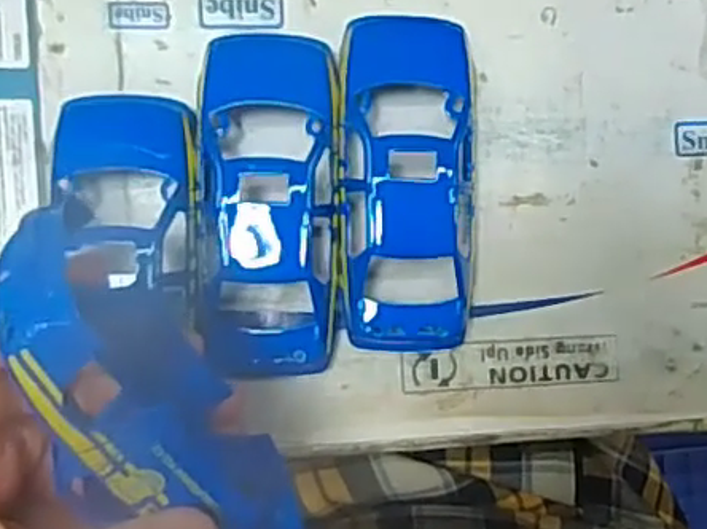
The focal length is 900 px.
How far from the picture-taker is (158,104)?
0.349m

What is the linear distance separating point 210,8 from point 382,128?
0.082 metres

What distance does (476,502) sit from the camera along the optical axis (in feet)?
1.388

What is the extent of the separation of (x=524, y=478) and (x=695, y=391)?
108 millimetres

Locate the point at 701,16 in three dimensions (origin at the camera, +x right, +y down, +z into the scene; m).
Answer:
(0.148, -0.105, 0.372)

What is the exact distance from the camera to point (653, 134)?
372 millimetres

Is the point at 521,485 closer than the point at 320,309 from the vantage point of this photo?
No

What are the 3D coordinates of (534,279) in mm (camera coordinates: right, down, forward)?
(75, 6, 368)

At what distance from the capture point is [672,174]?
37.1 cm

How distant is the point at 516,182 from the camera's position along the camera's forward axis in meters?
0.370

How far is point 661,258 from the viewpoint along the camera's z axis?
36.8cm

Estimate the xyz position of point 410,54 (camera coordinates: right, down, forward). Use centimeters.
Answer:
(2.3, -8.1, 35.2)

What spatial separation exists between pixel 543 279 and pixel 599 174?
5.1 cm

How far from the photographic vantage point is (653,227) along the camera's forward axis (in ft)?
1.211

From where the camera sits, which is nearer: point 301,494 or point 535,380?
point 535,380

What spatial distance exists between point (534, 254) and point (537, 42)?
89mm

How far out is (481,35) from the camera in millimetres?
373

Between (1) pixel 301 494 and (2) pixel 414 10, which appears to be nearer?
(2) pixel 414 10

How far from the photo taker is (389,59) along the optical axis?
0.352m

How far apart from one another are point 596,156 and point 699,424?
0.399 ft

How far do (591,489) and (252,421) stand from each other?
0.189 m
